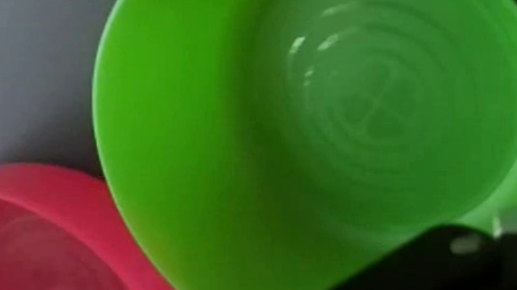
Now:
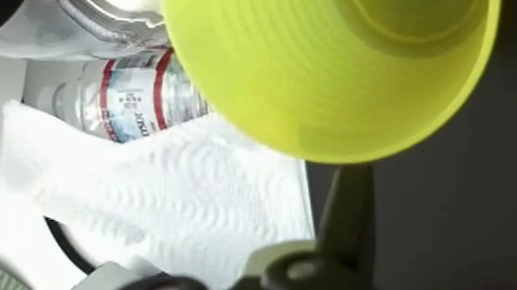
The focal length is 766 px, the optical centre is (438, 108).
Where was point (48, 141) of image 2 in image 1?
out of view
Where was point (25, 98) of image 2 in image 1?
out of view
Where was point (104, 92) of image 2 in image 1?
out of view
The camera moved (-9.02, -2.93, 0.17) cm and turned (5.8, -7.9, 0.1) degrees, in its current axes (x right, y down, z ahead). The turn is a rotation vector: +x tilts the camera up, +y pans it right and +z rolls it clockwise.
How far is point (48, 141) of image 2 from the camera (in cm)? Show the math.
Match in image 1: out of view, so can't triangulate
Depth by eye ≈ 46.5 cm
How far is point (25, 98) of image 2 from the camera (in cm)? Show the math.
Match in image 1: out of view, so can't triangulate
Depth by eye ≈ 49.0 cm
